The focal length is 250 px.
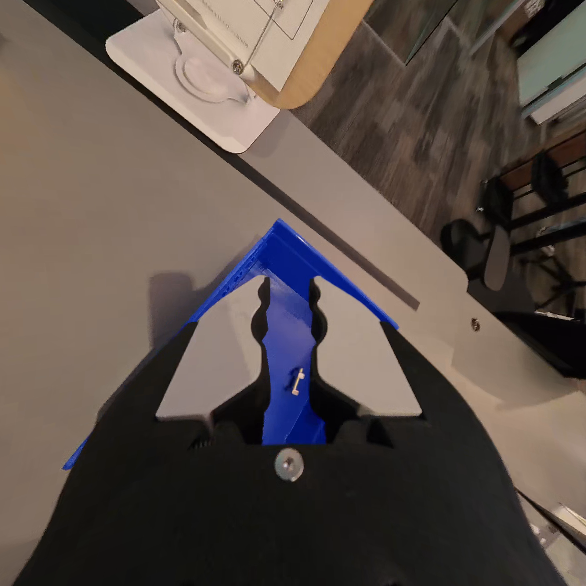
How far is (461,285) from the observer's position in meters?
0.57

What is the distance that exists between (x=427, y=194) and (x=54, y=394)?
6.979ft

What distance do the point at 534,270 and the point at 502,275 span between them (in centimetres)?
194.6

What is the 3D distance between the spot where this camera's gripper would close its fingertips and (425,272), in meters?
0.48

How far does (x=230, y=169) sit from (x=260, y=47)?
0.526ft

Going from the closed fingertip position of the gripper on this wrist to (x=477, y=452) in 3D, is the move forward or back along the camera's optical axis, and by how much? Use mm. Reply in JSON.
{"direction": "back", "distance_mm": 90}

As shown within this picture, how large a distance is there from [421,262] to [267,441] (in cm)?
45.6

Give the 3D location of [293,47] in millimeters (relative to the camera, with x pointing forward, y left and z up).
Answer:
(245, 0, 245)

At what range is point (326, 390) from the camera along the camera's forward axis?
0.07m

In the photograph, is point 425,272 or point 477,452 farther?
point 425,272

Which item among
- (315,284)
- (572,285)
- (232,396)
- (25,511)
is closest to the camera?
(232,396)

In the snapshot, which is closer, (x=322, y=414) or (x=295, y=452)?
(x=295, y=452)

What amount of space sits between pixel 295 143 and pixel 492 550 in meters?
0.52

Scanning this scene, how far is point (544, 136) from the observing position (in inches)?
117.89

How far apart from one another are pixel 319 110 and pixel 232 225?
155.8cm

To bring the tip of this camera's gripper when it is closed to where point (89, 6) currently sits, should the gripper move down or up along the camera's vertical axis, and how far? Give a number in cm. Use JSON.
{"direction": "up", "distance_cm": 39.6}

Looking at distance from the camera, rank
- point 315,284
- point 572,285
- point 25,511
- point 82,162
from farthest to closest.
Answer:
point 572,285
point 82,162
point 25,511
point 315,284

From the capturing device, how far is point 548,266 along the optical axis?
2265 millimetres

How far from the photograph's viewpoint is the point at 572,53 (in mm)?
2559

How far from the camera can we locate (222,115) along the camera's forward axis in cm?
39.5

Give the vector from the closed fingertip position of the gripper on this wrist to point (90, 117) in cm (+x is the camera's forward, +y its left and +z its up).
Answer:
(17.3, 26.0, 22.1)

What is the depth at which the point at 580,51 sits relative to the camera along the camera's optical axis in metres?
2.51

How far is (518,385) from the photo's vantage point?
634mm

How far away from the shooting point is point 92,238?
0.29 m

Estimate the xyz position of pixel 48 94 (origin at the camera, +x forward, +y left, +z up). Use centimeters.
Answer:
(30.3, 30.1, 24.5)

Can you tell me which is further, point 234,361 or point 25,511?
point 25,511

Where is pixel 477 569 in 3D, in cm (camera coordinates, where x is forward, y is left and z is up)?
(3.8, -2.9, -4.3)
